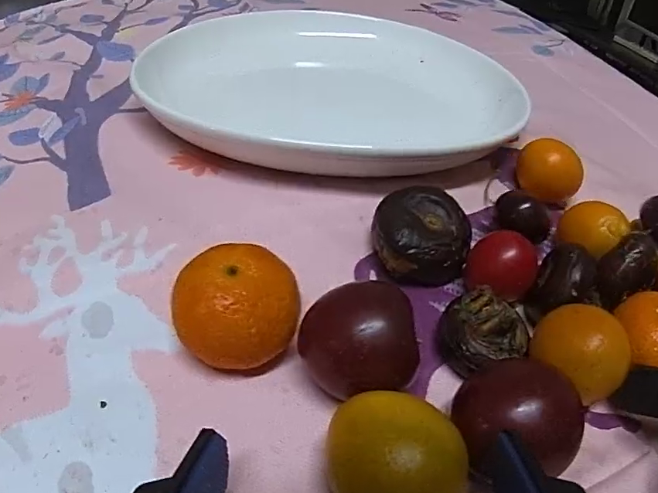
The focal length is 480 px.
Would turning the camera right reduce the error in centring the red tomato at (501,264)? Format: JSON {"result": "yes"}
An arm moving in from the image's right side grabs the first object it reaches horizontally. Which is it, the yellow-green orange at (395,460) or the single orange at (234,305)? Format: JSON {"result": "the yellow-green orange"}
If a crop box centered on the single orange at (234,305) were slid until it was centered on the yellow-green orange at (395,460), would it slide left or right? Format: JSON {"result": "right"}
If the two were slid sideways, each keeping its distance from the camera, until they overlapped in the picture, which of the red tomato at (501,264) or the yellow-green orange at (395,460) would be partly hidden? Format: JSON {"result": "the red tomato"}
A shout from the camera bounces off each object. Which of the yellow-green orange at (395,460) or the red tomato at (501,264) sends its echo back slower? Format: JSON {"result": "the red tomato"}
